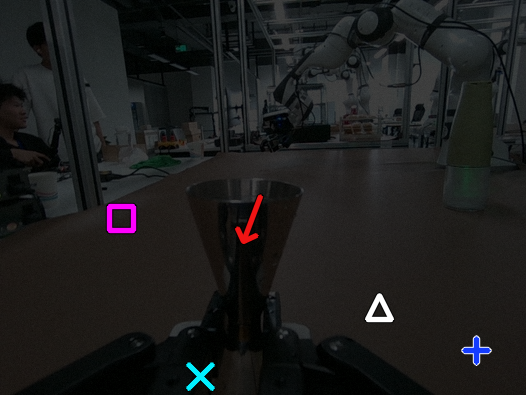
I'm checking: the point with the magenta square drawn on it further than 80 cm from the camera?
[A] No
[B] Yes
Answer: A
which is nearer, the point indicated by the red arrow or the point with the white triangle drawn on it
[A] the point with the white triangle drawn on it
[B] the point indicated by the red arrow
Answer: B
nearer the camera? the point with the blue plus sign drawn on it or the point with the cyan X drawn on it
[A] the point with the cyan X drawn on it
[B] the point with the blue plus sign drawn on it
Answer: A
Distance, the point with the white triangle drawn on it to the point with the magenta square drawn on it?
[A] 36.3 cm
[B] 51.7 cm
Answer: B
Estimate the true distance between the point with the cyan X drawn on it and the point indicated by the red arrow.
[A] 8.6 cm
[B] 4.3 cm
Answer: B
